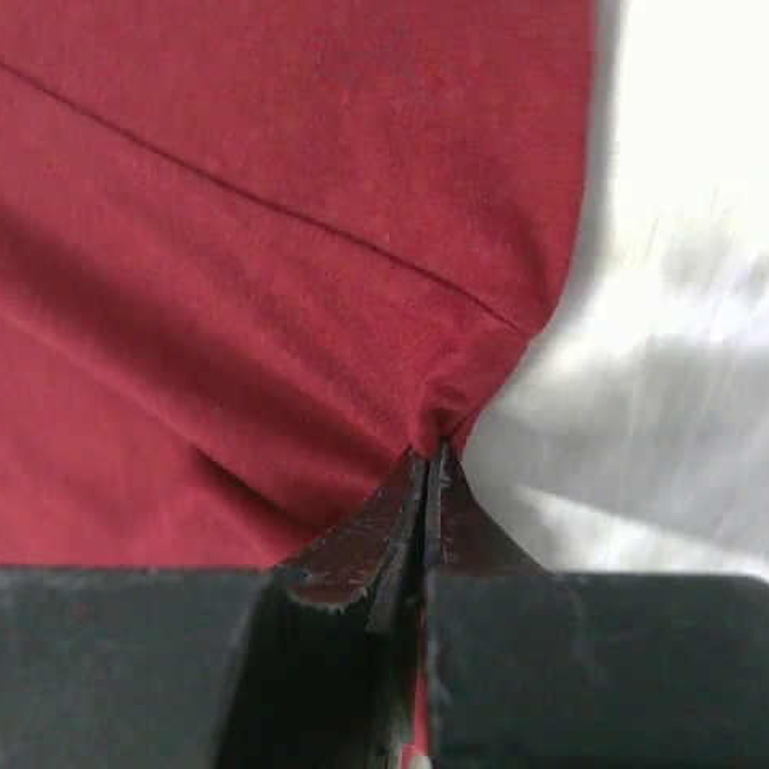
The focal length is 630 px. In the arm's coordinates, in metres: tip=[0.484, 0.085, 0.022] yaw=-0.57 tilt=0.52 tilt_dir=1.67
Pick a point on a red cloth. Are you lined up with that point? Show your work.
Red cloth: pixel (250, 244)
Where the gripper would land: (438, 448)
Gap right in the image ≈ -0.043 m
Gap up in the image ≈ 0.047 m
Image right, in the arm's axes = (cos(yaw), sin(yaw)) = (cos(-0.57), sin(-0.57)) = (0.842, -0.540)
Image up, in the arm's axes = (-sin(yaw), cos(yaw)) = (0.540, 0.842)
Move = gap right * image right + gap up * image up = -0.043 * (0.842, -0.540) + 0.047 * (0.540, 0.842) = (-0.011, 0.063) m
Goal = tip + move = (0.484, 0.085) + (-0.011, 0.063) = (0.473, 0.148) m
Distance to move = sqrt((-0.011)^2 + 0.063^2) = 0.064 m
Lined up (within 0.02 m)? 0.064 >= 0.02, so no
